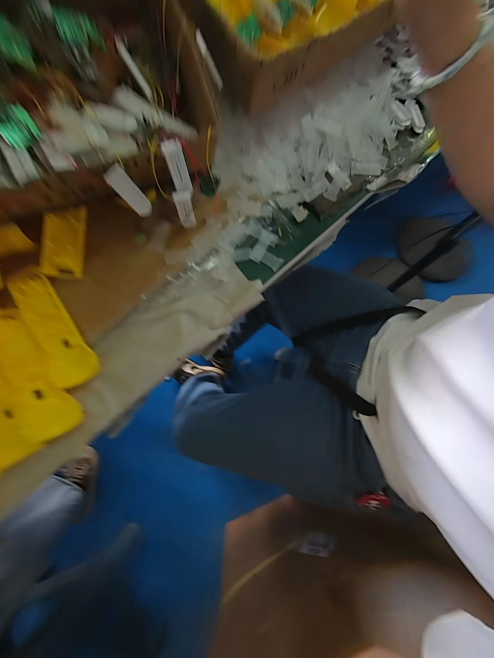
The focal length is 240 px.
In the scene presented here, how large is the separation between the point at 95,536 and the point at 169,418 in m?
0.472

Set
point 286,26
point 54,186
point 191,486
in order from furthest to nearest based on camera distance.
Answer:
1. point 191,486
2. point 286,26
3. point 54,186

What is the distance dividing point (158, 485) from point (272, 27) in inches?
53.84

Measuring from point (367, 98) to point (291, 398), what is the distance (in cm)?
55.0

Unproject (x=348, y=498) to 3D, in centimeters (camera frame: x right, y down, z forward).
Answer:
(17.2, 28.8, 40.7)

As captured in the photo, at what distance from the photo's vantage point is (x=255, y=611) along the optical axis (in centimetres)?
46.9

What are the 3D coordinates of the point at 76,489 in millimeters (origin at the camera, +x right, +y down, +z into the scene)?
(-561, 527, 790)

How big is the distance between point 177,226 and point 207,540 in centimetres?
122.5

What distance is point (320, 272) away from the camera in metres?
0.596

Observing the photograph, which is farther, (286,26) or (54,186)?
(286,26)

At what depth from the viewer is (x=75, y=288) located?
1.058ft

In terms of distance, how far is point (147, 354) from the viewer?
0.309 meters

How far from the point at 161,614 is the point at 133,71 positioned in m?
1.349

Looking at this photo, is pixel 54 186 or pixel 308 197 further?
pixel 308 197

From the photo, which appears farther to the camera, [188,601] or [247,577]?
[188,601]

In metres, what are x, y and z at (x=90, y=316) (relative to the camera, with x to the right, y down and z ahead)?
(-0.205, -0.017, 0.315)

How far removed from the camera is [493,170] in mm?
309

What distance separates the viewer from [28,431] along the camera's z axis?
0.887 feet

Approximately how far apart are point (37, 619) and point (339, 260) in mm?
1525

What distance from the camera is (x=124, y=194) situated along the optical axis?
0.267 metres

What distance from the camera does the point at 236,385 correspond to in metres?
0.999

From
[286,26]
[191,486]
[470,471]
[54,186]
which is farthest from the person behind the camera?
[191,486]

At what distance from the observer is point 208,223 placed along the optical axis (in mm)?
350
